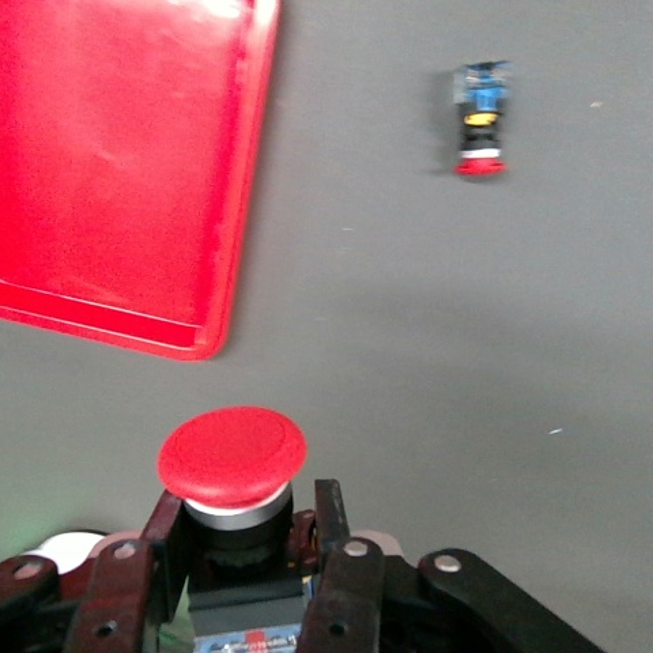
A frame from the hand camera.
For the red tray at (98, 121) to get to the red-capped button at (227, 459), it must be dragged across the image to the right.
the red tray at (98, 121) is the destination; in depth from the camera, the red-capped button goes farther
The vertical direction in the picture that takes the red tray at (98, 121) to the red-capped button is down.
